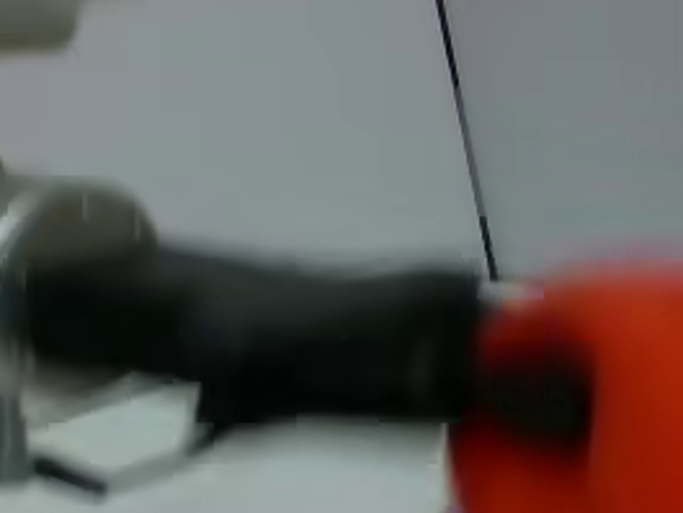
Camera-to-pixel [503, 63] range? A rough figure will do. approx. 90 cm
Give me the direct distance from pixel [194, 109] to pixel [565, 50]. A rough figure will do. approx. 21 cm
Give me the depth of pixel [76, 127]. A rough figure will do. approx. 88 cm
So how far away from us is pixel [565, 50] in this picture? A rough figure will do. approx. 84 cm
